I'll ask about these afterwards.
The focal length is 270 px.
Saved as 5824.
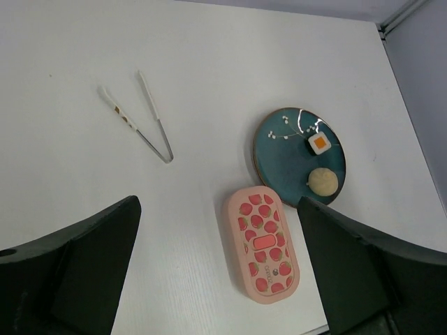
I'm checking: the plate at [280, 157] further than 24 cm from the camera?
yep
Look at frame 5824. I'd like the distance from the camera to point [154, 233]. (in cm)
Around 44.4 cm.
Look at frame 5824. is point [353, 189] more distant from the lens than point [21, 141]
yep
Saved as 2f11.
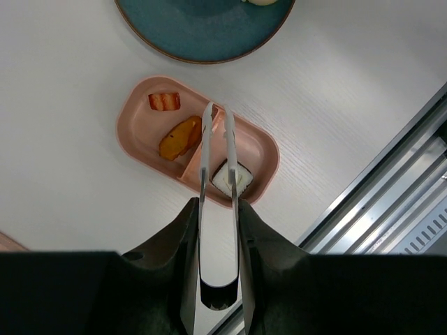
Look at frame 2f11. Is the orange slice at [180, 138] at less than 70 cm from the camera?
yep
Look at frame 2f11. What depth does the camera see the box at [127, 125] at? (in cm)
The depth is 32.9 cm.
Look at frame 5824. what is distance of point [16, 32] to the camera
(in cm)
45.8 cm, roughly.
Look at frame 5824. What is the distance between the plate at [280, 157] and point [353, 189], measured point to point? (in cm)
roughly 19.3 cm
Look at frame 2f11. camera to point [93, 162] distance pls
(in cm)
It's about 34.9 cm away.
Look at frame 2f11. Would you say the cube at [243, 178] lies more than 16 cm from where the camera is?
yep
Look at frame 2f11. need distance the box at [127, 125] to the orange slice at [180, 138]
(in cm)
Around 6.6 cm, point to point.
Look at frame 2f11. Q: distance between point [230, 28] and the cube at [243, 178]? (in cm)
approx 18.0 cm
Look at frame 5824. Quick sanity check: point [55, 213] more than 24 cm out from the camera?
yep
